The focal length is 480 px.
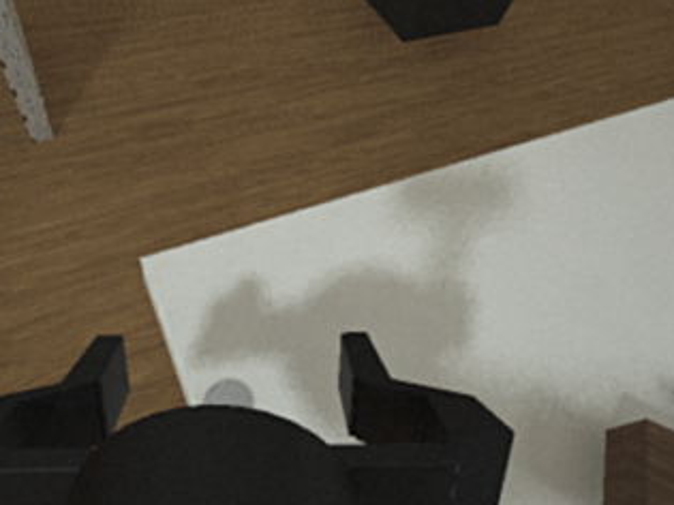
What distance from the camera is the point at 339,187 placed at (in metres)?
1.463

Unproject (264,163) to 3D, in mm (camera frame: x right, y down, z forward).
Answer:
(-228, -273, 1442)

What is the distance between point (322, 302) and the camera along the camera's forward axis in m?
0.248

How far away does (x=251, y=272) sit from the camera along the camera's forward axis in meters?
0.247

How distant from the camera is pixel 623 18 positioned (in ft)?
7.948

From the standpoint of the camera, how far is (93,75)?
1.466 meters

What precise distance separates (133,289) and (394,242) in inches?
39.84

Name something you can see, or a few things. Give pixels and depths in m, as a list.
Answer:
- coin (227, 394): 0.210 m

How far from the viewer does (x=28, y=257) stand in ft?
3.620

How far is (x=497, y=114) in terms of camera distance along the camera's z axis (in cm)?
182.3

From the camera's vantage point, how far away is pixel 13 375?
0.964m

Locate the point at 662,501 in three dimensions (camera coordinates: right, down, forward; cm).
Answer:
(12.7, 9.9, 21.2)
